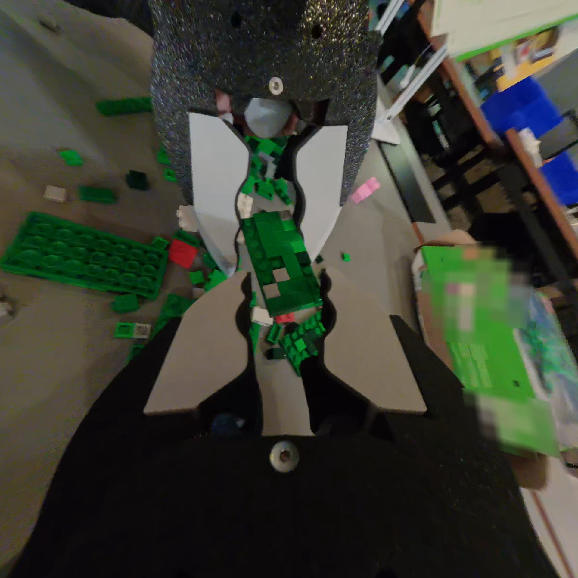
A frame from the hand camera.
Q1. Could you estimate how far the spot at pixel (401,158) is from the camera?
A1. Approx. 48.0 cm.

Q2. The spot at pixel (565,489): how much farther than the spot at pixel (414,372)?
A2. Approx. 32.0 cm.

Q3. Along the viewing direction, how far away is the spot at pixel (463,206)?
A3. Approx. 314.8 cm.

